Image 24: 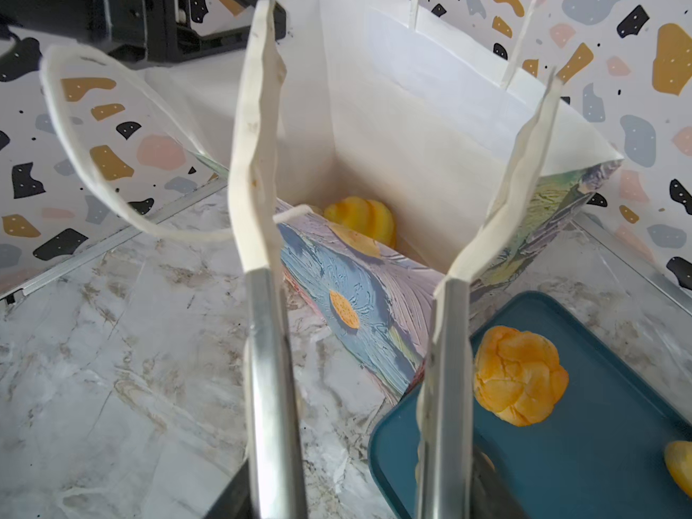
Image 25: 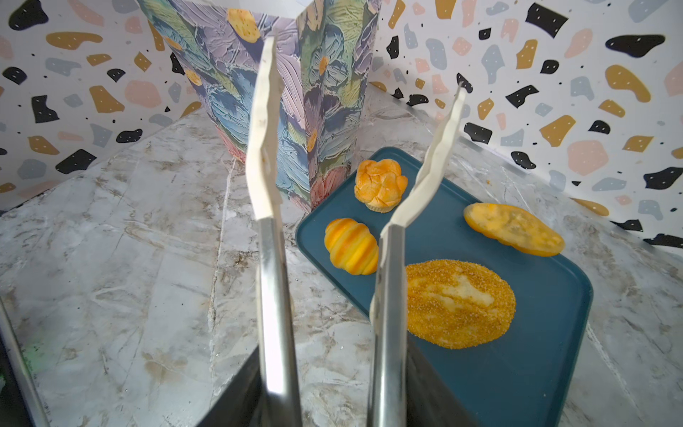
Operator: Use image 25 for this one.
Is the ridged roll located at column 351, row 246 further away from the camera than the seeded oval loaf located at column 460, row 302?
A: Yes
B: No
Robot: A
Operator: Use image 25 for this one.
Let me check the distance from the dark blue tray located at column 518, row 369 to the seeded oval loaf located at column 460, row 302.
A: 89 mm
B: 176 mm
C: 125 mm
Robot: C
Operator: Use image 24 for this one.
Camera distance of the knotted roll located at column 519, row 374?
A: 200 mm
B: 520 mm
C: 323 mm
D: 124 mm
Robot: C
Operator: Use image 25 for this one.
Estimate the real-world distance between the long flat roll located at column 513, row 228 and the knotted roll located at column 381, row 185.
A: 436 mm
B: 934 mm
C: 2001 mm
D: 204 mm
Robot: D
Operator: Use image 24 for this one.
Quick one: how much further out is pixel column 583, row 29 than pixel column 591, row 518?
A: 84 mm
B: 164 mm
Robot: A
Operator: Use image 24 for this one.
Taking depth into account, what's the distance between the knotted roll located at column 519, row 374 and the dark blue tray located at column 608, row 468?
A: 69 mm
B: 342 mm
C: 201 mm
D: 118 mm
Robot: D
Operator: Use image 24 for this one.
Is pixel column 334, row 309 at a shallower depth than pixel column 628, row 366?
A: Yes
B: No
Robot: A
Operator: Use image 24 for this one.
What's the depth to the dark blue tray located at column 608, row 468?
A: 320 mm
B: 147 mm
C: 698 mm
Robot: A
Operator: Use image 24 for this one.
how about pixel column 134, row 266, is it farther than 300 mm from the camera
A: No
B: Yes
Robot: B
